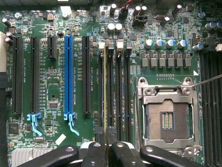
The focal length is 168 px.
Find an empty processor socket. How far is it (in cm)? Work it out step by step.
Position in the image: (167, 118)
Edges: (142, 120), (198, 115)
Apparent size = √((198 - 142)² + (120 - 115)²) = 56 px
True size ≈ 7.0 cm
Distance = focal length × true size / apparent size = 168 × 7.0 / 56 = 21.0 cm
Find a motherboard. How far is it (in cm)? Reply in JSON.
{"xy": [49, 82], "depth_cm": 20.5}
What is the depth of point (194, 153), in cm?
19.6
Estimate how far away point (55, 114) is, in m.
0.20
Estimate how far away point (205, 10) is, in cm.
21.4
